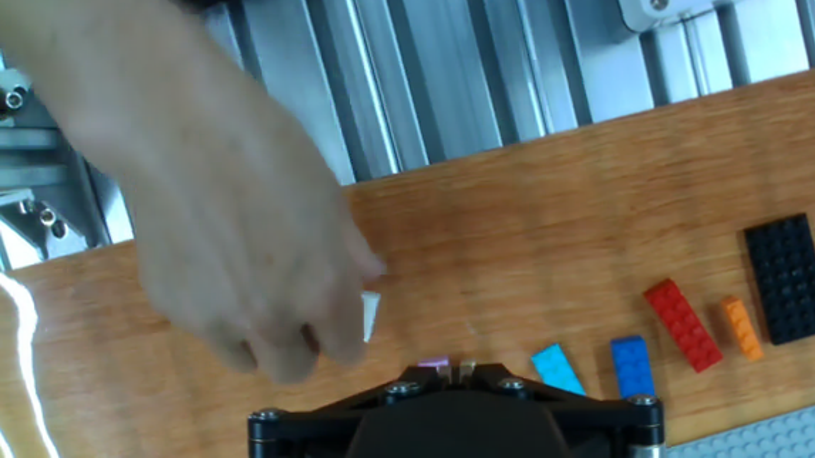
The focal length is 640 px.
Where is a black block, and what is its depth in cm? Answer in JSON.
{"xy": [788, 278], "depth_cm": 33.2}
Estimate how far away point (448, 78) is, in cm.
33.2
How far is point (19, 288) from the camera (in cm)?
34.7
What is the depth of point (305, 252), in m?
0.230
